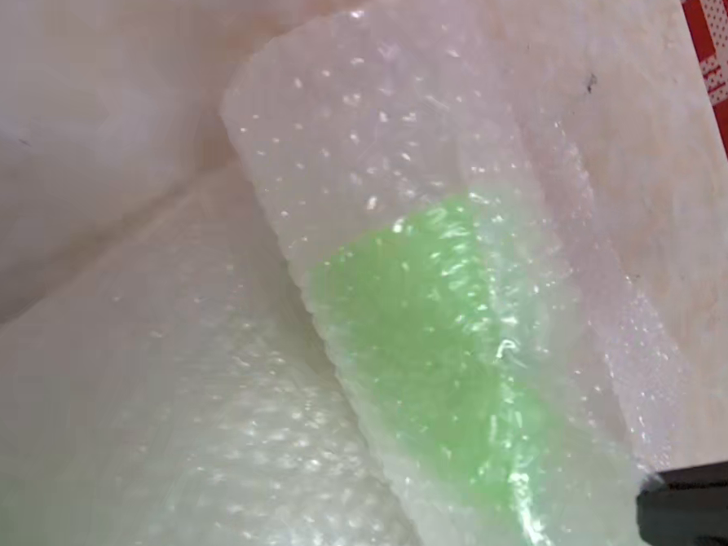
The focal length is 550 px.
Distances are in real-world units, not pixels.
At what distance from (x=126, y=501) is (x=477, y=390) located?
0.397 feet

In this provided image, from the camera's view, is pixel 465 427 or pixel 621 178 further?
pixel 621 178

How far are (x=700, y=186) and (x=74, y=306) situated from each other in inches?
18.81

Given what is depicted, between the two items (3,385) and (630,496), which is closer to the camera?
(630,496)

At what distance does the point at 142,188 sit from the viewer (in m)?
0.23

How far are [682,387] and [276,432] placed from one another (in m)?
0.31

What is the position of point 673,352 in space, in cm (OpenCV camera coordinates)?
(23.3, 5.5, 37.4)

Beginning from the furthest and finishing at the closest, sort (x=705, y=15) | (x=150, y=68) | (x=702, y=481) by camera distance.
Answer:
(x=705, y=15)
(x=150, y=68)
(x=702, y=481)

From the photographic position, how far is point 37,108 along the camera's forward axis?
0.22 meters

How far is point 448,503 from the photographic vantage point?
0.553ft

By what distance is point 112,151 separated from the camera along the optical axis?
22.7 centimetres

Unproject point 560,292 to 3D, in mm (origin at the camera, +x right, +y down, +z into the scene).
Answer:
(65, 6, 172)

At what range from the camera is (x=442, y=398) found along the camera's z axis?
167mm

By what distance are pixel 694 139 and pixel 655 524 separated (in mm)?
439

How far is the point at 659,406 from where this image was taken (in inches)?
13.76

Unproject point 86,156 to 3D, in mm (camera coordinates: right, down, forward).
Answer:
(-95, -38, 222)

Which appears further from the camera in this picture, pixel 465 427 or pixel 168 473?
pixel 168 473

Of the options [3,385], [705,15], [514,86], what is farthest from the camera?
[705,15]

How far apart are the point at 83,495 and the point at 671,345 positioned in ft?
1.20

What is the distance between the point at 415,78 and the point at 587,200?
9.18 inches

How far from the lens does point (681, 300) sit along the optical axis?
1.304 feet

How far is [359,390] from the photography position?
0.18 meters

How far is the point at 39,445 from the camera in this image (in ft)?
0.62
